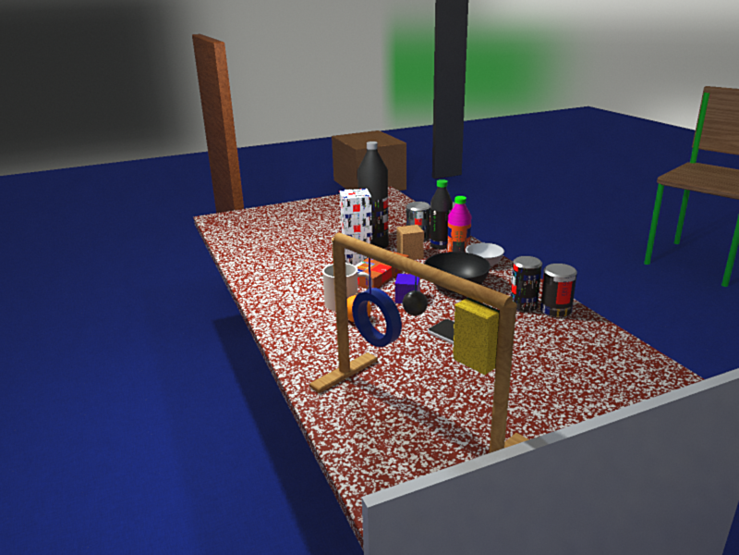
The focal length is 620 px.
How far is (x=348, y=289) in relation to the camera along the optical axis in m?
1.49

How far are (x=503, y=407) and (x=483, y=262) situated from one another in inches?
27.98

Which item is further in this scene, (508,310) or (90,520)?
(90,520)

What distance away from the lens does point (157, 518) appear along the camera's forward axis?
1766mm

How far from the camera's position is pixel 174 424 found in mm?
2147

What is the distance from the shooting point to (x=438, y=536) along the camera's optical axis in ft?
2.90

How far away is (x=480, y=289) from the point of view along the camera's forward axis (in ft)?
3.00

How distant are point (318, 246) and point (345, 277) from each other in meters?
0.74

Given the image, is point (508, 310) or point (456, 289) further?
point (456, 289)

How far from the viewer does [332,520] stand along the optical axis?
1744mm

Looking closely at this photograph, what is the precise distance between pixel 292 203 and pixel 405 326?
98.0 centimetres

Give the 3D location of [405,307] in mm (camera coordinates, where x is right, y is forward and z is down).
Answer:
(59, 1029, 50)

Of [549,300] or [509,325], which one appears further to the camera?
[549,300]

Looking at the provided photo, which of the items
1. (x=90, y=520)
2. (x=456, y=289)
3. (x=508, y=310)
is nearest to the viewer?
(x=508, y=310)

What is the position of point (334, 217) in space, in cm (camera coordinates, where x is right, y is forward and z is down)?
(-11.8, 211.4, -20.3)

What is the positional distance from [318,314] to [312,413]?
0.39 metres

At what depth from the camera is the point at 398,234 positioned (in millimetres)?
1774

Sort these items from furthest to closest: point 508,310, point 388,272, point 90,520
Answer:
point 90,520, point 388,272, point 508,310

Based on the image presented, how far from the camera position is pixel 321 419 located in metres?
1.14

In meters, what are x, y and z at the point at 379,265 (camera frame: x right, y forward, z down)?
(0.026, 1.666, -0.034)

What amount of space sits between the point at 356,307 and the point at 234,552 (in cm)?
89.9

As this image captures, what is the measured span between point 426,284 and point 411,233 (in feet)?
0.59

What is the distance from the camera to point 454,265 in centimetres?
166.5
